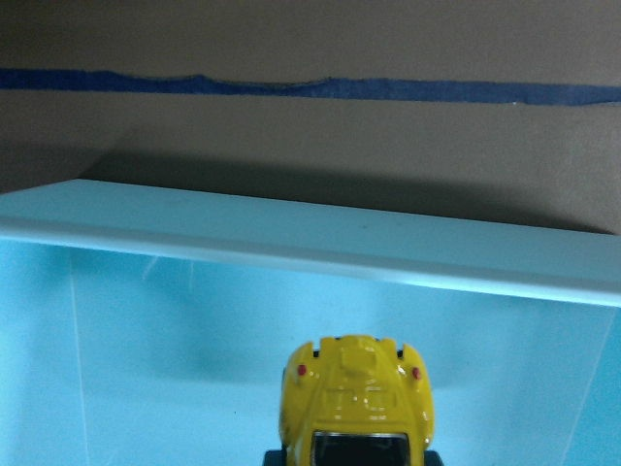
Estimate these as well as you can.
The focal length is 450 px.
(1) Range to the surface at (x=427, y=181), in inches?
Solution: 9
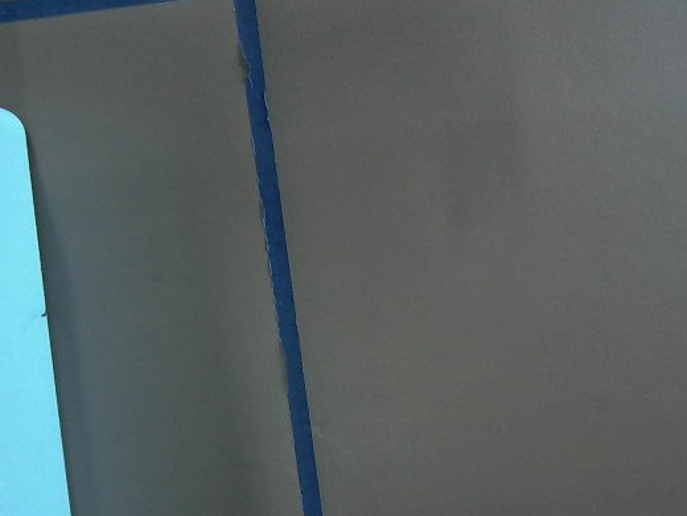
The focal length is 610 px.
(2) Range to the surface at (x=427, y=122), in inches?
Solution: 12
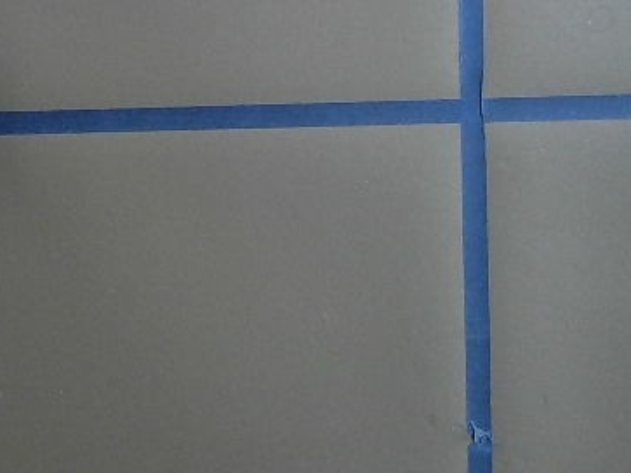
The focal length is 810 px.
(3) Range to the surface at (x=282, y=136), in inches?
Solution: 13
